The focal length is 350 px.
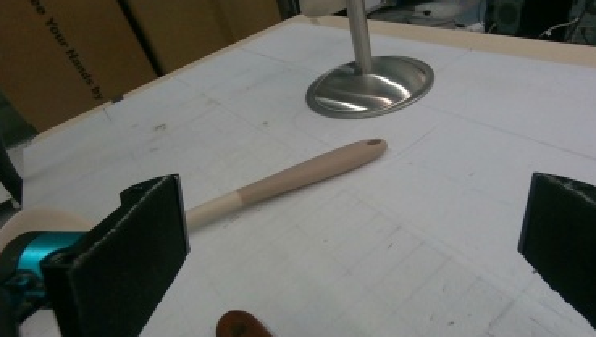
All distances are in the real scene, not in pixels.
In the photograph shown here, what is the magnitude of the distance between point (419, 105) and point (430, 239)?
0.169 meters

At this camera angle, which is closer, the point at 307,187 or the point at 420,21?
the point at 307,187

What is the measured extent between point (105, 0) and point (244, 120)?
64.75 inches

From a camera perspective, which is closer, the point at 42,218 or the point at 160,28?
the point at 42,218

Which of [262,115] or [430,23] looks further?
[430,23]

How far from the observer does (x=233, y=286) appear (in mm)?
233

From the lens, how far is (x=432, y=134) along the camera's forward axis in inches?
11.81

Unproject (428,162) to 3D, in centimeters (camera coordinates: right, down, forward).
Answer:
(10.4, -0.5, 27.4)

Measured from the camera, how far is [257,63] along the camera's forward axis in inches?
22.04

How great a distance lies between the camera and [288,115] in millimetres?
399

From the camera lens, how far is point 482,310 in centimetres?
17.4

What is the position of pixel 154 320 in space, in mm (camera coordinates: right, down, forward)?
(-92, 97, 227)

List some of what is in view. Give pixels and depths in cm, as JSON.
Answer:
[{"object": "carton", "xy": [70, 52], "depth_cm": 166.5}]

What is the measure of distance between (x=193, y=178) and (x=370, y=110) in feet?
0.621

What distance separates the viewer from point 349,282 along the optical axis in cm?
20.9

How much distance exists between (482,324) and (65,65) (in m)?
1.988

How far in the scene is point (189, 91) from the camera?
1.762 ft

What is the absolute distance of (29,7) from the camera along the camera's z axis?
153.2 centimetres
